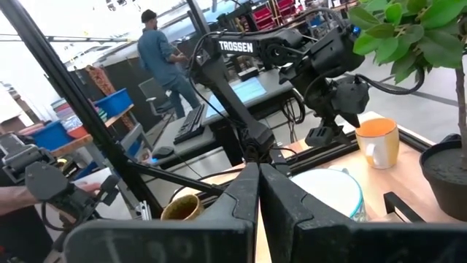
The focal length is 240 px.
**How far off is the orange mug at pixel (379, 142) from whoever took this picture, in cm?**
54.8 cm

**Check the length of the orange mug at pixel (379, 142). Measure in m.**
0.132 m

